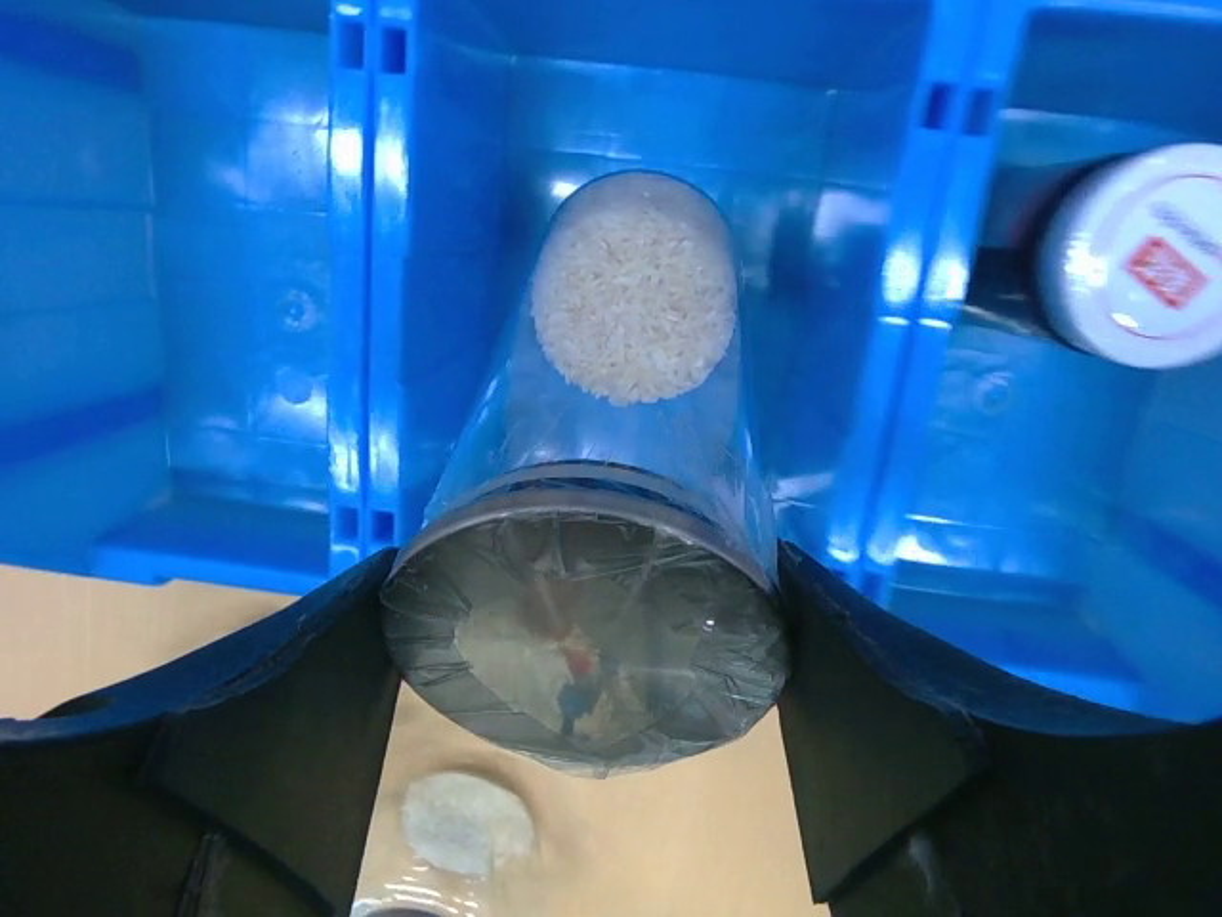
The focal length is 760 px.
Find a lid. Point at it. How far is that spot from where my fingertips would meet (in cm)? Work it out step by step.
Where the fingertips would meet: at (588, 561), depth ≈ 14.9 cm
Lid: at (1131, 258), depth ≈ 21.1 cm
Forward = object depth − fingertip depth = 21.1 − 14.9 = 6.2 cm
Right of the fingertips ≈ 15.1 cm
Down from the fingertips ≈ -7.7 cm
Straight-line distance = √(forward² + right² + down²) = √(6.2² + 15.1² + (-7.7)²) = 18.0 cm
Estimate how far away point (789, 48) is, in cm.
24.5
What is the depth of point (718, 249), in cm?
21.6
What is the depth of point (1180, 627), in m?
0.277
